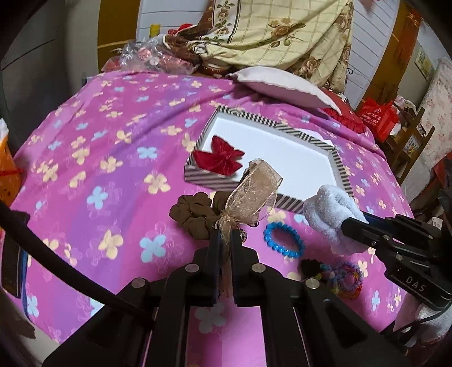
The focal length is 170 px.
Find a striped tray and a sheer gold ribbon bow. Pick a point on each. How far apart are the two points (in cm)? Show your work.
Striped tray: at (193, 175), depth: about 25.8 cm
Sheer gold ribbon bow: at (256, 192), depth: about 13.4 cm
Difference in the image plane: about 7.6 cm
Depth difference = 25.8 - 13.4 = 12.4 cm
Straight-line distance = sqrt(difference in the image plane^2 + depth difference^2) = sqrt(7.6^2 + 12.4^2) = 14.5 cm
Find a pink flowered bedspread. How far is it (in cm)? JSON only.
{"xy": [104, 161], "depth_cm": 25.8}
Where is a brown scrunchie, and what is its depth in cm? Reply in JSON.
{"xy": [193, 213], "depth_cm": 17.7}
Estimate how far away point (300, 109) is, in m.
0.524
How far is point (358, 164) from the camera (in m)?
0.470
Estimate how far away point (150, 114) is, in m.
0.339
